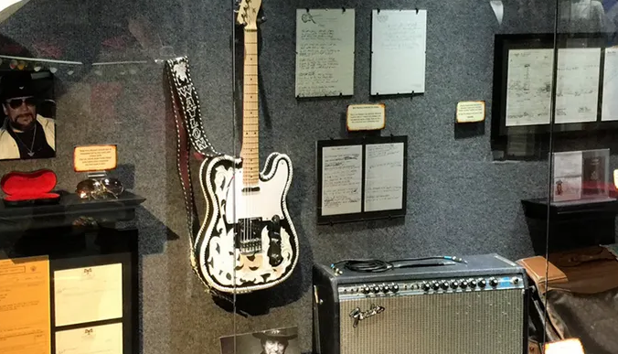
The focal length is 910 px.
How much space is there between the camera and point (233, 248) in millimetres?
2348

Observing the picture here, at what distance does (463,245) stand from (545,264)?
28 centimetres

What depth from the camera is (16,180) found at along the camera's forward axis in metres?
2.09

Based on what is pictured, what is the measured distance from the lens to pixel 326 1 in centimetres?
240

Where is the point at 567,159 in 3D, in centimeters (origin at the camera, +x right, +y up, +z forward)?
(77, 5, 276)

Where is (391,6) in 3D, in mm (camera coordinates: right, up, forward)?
(222, 457, 2475)

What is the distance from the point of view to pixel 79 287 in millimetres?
2191

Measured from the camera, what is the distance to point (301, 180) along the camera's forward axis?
244 cm

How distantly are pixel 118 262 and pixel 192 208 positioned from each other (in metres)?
0.23

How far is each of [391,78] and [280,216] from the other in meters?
0.49

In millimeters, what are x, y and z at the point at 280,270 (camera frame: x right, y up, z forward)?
(-77, -249, 2436)

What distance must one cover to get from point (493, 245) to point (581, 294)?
1.14ft

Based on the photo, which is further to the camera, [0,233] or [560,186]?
[560,186]

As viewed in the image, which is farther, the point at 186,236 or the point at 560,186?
the point at 560,186

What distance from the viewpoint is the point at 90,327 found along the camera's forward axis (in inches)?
87.2

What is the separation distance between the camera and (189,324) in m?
2.34

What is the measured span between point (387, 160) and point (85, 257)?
0.86m

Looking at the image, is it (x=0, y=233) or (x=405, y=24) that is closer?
(x=0, y=233)

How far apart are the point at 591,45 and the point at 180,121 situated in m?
1.28

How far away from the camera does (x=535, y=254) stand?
2.74 meters

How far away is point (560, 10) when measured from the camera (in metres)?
2.68
